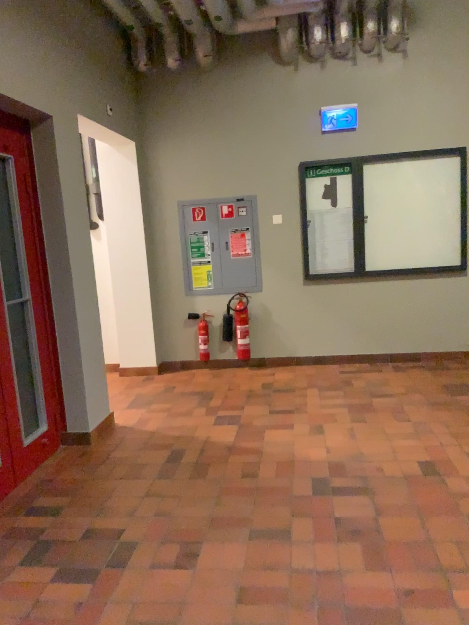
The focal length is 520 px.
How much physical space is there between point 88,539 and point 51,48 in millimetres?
2904

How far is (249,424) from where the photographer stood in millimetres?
3766

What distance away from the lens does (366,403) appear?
4047 millimetres

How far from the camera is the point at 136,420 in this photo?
400 cm

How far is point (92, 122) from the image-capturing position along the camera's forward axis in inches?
160

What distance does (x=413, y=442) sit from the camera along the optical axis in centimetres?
328

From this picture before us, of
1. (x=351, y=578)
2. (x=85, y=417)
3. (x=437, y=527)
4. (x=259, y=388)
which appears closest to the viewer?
(x=351, y=578)

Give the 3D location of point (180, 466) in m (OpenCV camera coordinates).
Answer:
(-0.32, 0.97, 3.16)

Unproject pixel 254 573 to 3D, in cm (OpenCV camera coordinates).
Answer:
(8, 110, 213)

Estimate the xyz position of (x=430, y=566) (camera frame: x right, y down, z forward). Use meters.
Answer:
(0.80, 1.06, 2.12)

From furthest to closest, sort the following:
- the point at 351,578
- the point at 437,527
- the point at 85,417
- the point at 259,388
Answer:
the point at 259,388
the point at 85,417
the point at 437,527
the point at 351,578

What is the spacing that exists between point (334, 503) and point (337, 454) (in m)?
0.58

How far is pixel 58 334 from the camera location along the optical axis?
3.55m

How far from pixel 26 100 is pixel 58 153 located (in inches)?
17.4

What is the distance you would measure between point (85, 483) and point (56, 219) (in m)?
1.67

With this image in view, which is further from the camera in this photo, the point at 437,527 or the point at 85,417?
the point at 85,417

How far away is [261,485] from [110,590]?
1.01 m

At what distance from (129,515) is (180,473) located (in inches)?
18.8

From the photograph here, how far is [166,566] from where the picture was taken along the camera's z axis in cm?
222

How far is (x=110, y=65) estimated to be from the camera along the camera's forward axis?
4.41 meters

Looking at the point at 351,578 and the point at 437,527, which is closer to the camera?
the point at 351,578

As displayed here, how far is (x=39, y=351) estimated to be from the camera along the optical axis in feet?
11.4
